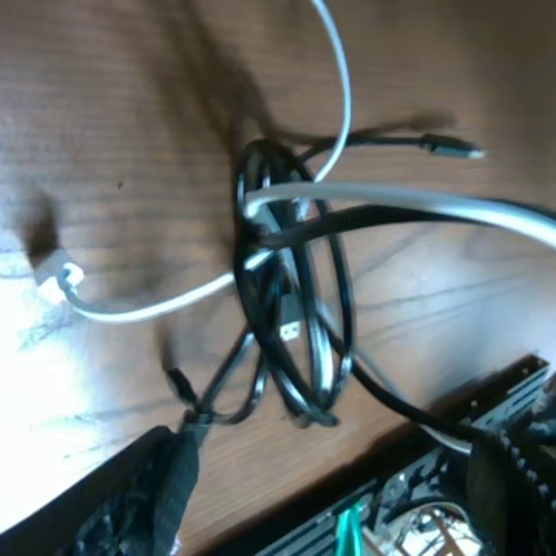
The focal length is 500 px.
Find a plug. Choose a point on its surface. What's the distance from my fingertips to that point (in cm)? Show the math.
Where the fingertips would meet: pixel (330, 456), depth: about 9.5 cm
Plug: pixel (56, 264), depth: about 18.8 cm
Forward = object depth - fingertip depth = 18.8 - 9.5 = 9.3 cm
Right of the fingertips: about -10.4 cm
Down from the fingertips: about -3.9 cm
Total distance = sqrt(forward^2 + right^2 + down^2) = sqrt(9.3^2 + (-10.4)^2 + (-3.9)^2) = 14.5 cm
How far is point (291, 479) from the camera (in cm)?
35.2
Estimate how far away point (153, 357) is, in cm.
23.4
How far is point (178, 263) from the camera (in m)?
0.223
